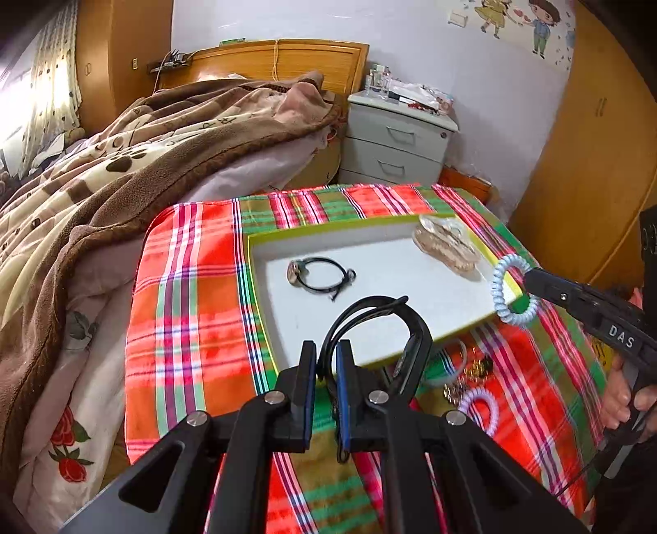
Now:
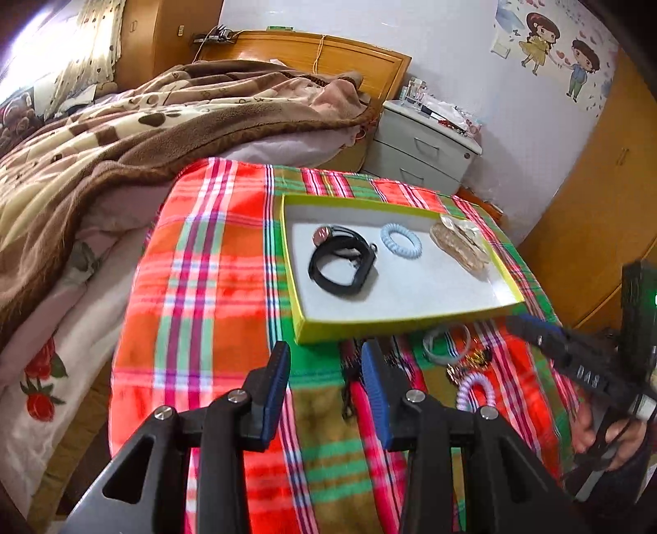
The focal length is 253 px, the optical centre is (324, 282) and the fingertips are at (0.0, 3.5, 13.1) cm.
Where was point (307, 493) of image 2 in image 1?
[315, 529]
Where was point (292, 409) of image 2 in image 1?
[289, 458]
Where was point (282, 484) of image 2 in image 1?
[291, 524]
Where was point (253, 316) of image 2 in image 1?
[238, 375]
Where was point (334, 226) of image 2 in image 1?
[306, 258]
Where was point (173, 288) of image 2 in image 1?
[160, 358]
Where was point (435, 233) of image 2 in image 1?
[418, 236]
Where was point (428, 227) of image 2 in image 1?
[409, 231]
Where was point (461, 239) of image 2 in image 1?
[444, 241]
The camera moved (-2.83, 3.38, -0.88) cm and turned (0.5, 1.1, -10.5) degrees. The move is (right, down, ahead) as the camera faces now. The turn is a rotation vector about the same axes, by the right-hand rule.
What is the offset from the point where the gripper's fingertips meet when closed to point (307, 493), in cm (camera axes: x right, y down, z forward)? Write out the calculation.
Same point in image 1: (315, 529)
Lens distortion: too large to triangulate
Depth by eye ≈ 11.7 cm
Right of the camera ≈ -1.1 cm
Down from the camera ≈ 13.2 cm
From the fingertips = (right, down, depth) − fingertips = (-1.1, 13.2, 11.7) − (0.0, 3.5, 13.1) = (-1.1, 9.7, -1.4) cm
If I closed now, would that point be between the fingertips? no
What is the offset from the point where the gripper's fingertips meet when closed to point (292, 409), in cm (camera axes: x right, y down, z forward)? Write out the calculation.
Same point in image 1: (289, 458)
Lens distortion: too large to triangulate
Depth by eye ≈ 15.1 cm
Right of the camera ≈ -2.1 cm
Down from the camera ≈ 8.4 cm
From the fingertips = (right, down, depth) − fingertips = (-2.1, 8.4, 15.1) − (0.0, 3.5, 13.1) = (-2.1, 4.9, 2.0) cm
If I closed now, would that point be between the fingertips? no
